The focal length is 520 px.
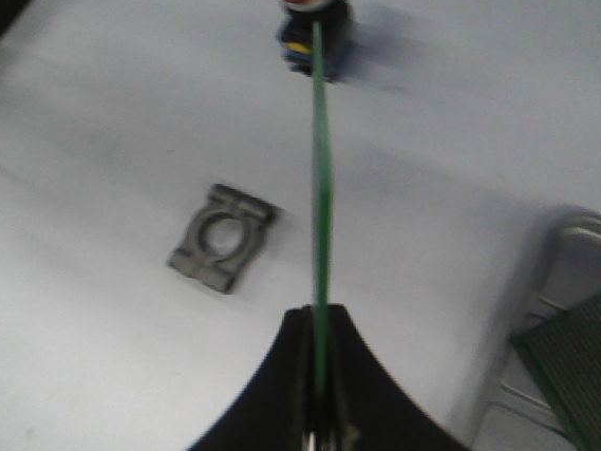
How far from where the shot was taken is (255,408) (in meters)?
0.08

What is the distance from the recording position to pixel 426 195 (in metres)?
0.27

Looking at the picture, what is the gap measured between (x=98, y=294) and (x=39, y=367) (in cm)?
4.7

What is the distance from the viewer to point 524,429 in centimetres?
23.0

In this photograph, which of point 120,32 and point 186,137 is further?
point 120,32

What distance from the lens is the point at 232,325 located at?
0.893 feet

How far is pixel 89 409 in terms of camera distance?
0.898 ft

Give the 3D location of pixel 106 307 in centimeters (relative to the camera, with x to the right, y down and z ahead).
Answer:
(-10.6, 4.5, 29.0)

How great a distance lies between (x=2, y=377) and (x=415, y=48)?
0.29 meters

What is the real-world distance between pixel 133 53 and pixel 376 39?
0.16m

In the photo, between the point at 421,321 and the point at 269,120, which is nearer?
the point at 421,321

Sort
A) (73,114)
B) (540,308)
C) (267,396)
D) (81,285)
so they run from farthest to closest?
(73,114)
(81,285)
(540,308)
(267,396)

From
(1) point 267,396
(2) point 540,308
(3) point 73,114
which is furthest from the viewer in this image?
(3) point 73,114

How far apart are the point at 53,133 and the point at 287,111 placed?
0.500 ft

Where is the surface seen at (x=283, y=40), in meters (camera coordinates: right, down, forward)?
(-0.009, -0.101, 0.281)

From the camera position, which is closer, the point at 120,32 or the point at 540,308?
the point at 540,308

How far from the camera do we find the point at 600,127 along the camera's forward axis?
0.867ft

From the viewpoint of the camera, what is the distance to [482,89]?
0.28 meters

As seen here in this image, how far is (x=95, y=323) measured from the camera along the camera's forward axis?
11.34 inches

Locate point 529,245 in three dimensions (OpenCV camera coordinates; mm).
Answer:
(113, 10, 254)

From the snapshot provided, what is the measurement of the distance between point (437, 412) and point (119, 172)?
221 mm

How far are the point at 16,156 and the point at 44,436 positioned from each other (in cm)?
17.0

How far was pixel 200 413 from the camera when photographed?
262 millimetres
